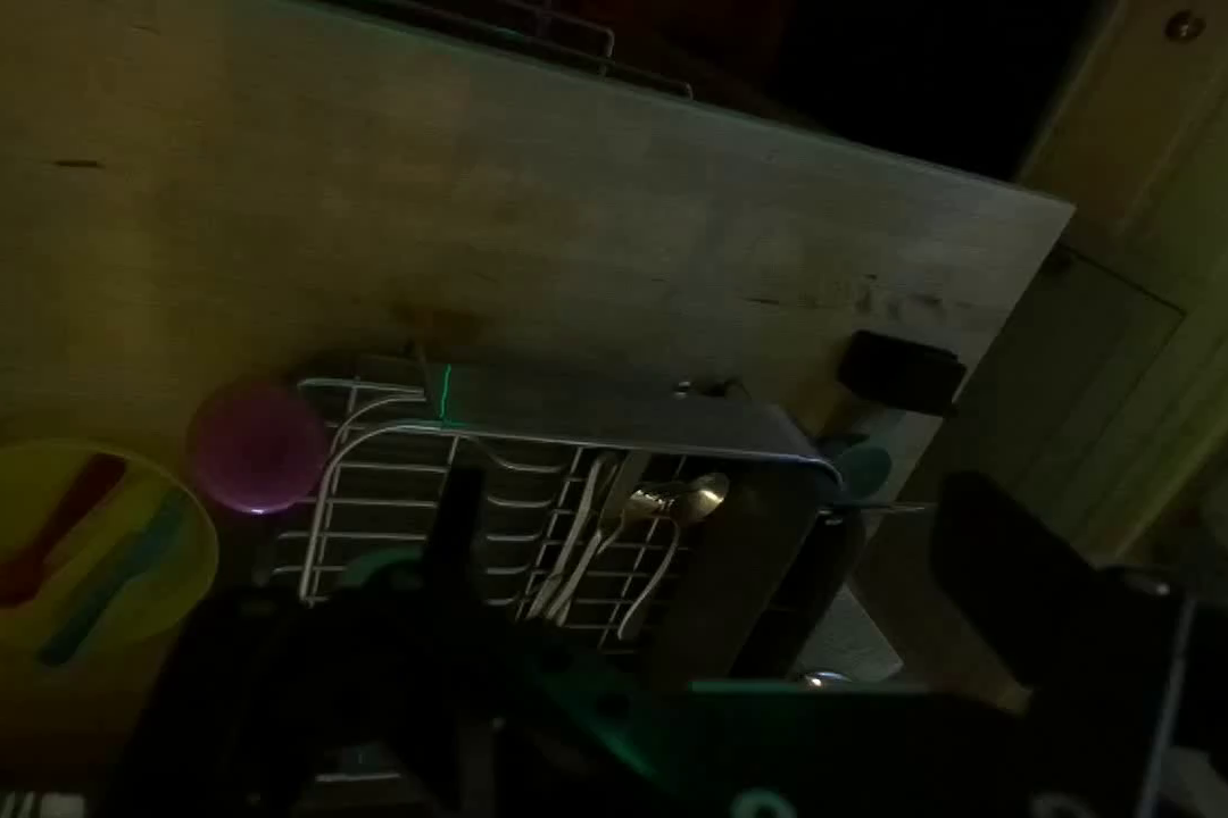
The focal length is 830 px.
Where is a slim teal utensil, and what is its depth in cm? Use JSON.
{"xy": [150, 543], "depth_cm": 57.8}
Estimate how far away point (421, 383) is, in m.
0.532
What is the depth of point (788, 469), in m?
0.565
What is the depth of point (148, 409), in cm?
52.9
